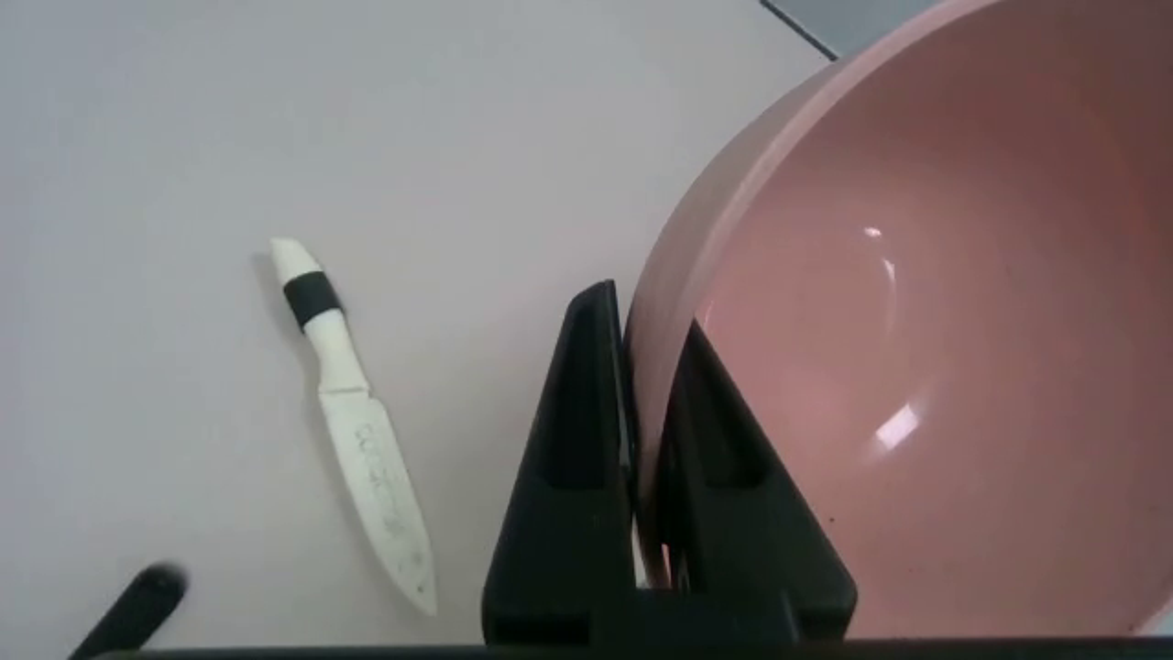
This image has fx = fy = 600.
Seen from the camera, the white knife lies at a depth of 283 millimetres.
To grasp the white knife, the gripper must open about 28 millimetres.
